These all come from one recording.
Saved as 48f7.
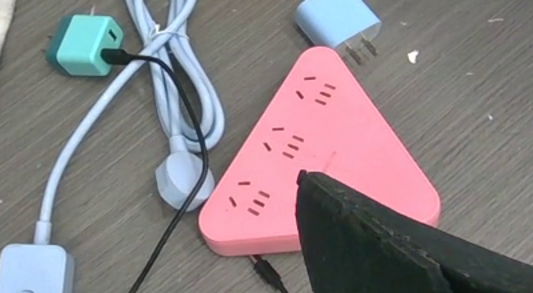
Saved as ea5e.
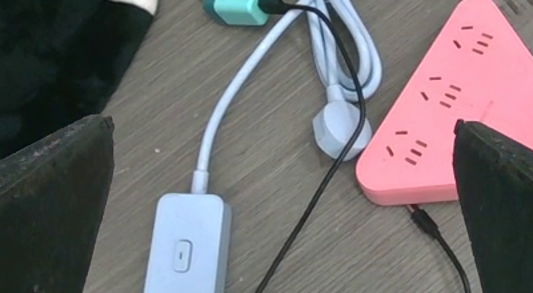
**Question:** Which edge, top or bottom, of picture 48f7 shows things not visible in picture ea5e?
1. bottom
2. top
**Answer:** 2. top

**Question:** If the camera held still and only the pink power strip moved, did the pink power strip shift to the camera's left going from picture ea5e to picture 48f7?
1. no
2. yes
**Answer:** 2. yes

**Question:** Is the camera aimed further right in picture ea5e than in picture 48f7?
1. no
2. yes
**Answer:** 1. no

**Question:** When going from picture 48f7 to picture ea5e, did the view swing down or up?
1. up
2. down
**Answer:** 2. down

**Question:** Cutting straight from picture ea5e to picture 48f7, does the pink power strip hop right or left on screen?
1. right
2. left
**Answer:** 2. left

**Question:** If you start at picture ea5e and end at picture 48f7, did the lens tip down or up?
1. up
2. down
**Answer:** 1. up

